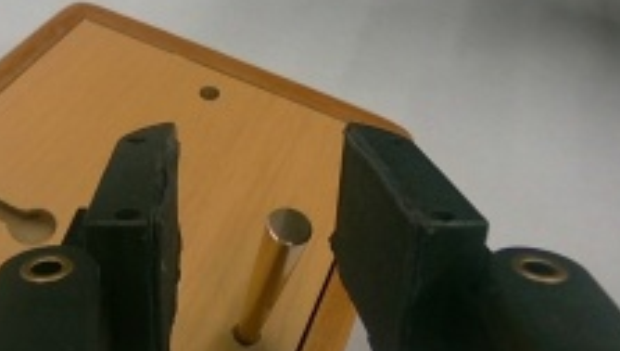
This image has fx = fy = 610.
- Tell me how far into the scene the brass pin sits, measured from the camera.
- 110 millimetres.
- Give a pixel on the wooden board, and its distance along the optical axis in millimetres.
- (51, 135), 157 millimetres
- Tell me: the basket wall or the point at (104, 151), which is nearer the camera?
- Not in the image.
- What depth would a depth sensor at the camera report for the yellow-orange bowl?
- No yellow-orange bowl visible.
